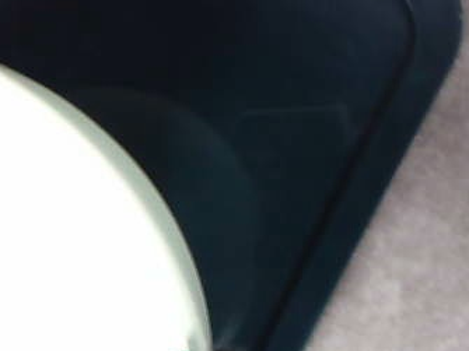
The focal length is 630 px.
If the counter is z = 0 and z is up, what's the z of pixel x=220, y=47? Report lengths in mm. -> About 0mm
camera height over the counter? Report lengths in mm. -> About 182mm
